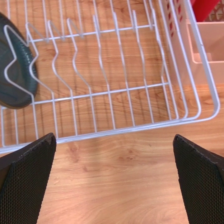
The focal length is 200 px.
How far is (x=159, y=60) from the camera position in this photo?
370 mm

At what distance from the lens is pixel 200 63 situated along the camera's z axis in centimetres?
27.3

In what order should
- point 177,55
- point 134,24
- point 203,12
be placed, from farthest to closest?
point 134,24
point 177,55
point 203,12

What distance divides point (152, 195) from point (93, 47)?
0.275 metres

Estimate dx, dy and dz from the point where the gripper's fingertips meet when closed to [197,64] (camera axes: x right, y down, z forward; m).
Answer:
(0.117, -0.086, 0.129)

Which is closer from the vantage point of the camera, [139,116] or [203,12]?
[203,12]

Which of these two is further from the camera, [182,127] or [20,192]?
[182,127]

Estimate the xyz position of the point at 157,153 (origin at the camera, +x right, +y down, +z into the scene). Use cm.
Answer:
(7.5, 6.8, 33.2)

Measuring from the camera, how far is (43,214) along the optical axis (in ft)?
1.000

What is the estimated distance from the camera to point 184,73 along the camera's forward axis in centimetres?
31.6

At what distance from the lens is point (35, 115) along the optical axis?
1.109 feet

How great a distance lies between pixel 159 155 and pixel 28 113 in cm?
22.9

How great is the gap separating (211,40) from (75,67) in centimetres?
23.5

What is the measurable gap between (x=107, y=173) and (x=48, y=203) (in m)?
0.100

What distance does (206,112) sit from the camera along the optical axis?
13.81 inches

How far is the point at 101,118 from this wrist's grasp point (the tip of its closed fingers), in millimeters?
194

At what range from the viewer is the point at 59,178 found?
31.7 centimetres

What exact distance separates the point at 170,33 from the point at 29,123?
290mm

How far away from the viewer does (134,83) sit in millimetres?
358

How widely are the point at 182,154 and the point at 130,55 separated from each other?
0.276 meters

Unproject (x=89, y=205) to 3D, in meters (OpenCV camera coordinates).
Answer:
(-0.034, 0.145, 0.310)

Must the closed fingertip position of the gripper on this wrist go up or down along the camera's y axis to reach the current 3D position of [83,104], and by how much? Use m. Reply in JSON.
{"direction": "up", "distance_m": 0.033}

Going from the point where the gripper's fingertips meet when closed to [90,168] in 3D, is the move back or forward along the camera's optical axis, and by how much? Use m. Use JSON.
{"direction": "forward", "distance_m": 0.174}

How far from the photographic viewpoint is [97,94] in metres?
0.348

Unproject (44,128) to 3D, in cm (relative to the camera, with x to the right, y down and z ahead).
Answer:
(-11.2, 2.8, 33.4)

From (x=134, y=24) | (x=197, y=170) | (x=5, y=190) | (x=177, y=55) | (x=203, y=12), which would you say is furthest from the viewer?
(x=134, y=24)
